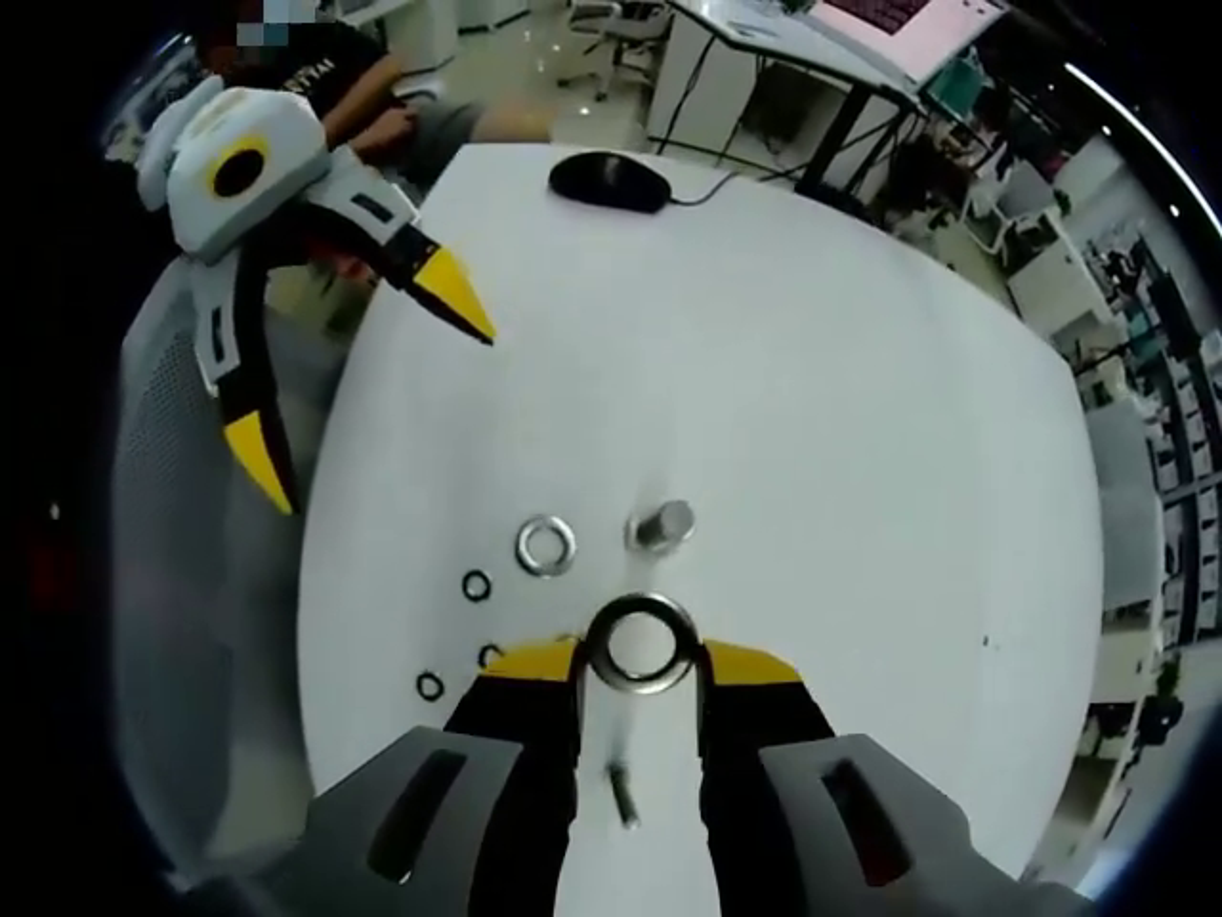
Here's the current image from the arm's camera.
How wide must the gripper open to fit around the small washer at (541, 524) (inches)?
1.4 inches.

